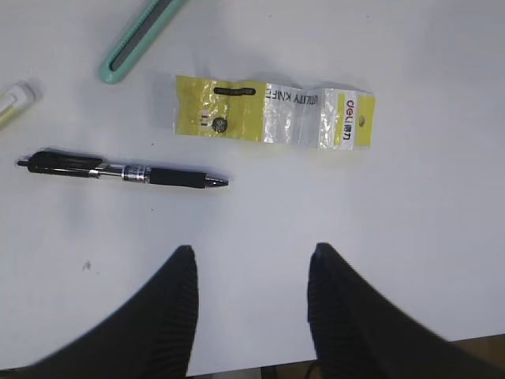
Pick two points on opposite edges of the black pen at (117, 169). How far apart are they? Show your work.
Real span ≈ 13.9 cm
Edge pixels: (26, 159), (228, 182)
Span in pixels = √((228 − 26)² + (182 − 159)²) = 203 px
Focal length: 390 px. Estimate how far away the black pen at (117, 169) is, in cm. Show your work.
Distance from the camera = focal length × real span ÷ span in pixels = 390 × 13.9 ÷ 203 = 26.7 cm
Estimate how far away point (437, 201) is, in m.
0.274
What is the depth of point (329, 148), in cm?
25.1
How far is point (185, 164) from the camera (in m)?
0.275
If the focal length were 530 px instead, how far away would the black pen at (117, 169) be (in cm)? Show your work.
Distance from the camera = focal length × real span ÷ span in pixels = 530 × 13.9 ÷ 203 = 36.3 cm
